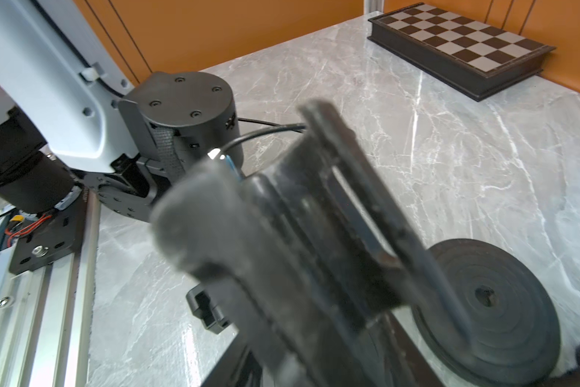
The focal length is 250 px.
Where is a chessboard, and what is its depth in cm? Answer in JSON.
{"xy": [481, 58], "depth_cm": 41.0}
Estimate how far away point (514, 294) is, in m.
0.203
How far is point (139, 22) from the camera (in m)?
0.511
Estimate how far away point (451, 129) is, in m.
0.366
